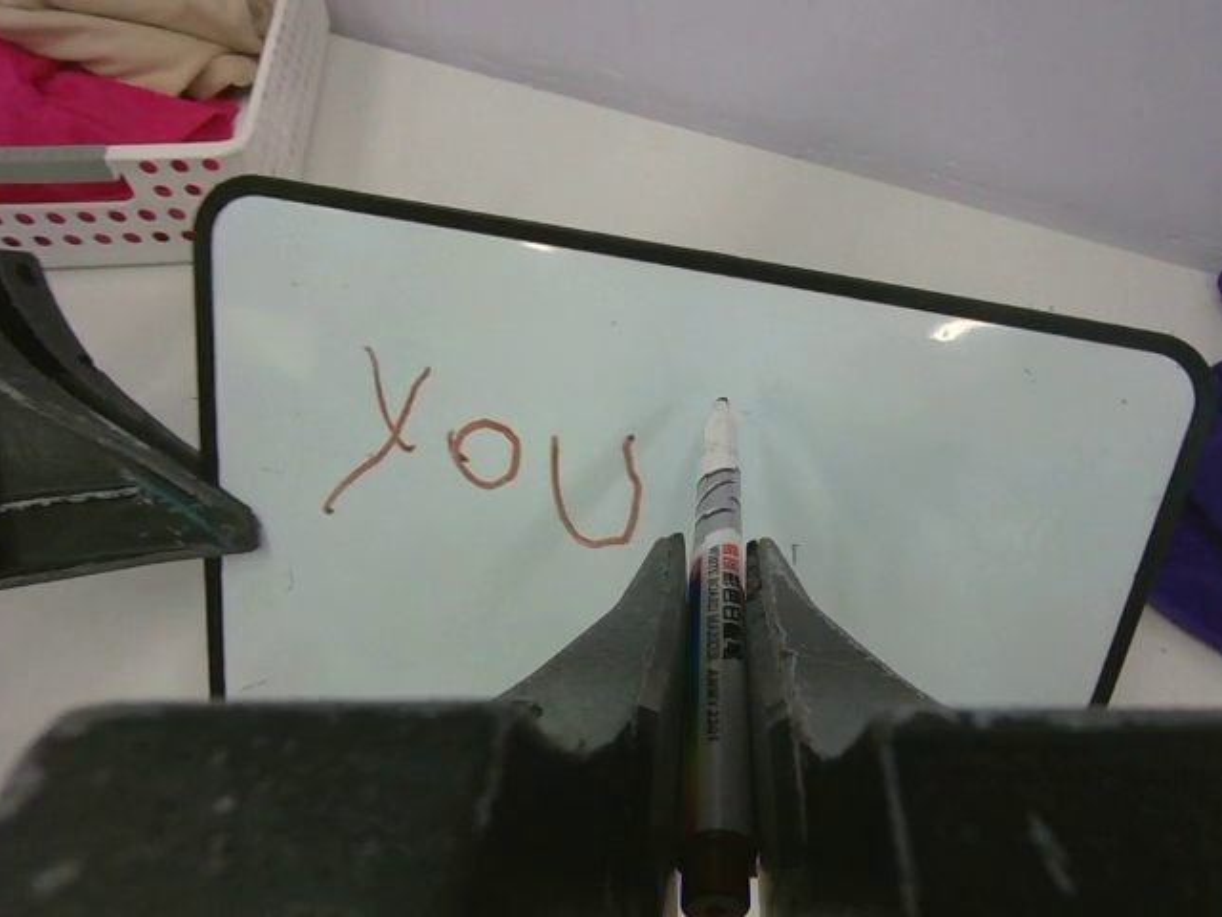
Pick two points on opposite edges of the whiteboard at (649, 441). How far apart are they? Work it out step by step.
True size ≈ 30.3 cm
Endpoints: (203, 438), (1198, 446)
Apparent size = √((1198 − 203)² + (446 − 438)²) = 995 px
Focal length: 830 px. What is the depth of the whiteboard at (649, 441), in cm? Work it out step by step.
Depth = focal length × true size / apparent size = 830 × 30.3 / 995 = 25.3 cm
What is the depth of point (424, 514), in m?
0.264
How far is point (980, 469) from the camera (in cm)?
25.0
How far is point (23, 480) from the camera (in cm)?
24.4
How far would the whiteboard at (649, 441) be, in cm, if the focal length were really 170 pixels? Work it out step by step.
Depth = focal length × true size / apparent size = 170 × 30.3 / 995 = 5.2 cm
